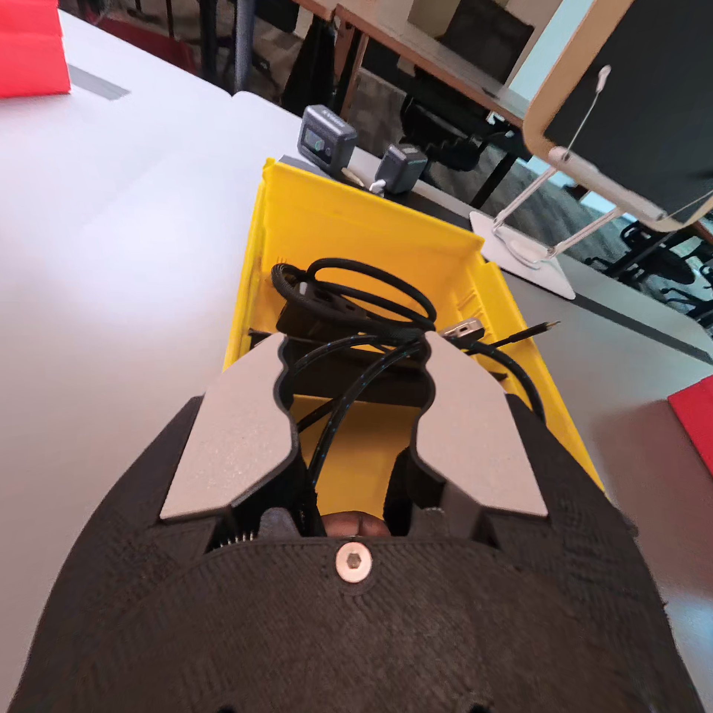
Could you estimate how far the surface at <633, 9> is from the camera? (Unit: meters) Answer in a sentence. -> That's 0.338 m.
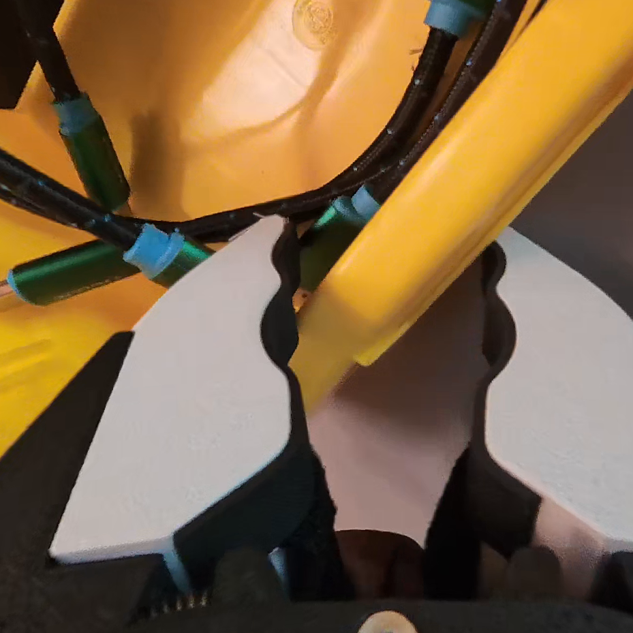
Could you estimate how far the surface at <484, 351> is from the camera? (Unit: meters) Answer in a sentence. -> That's 0.105 m.
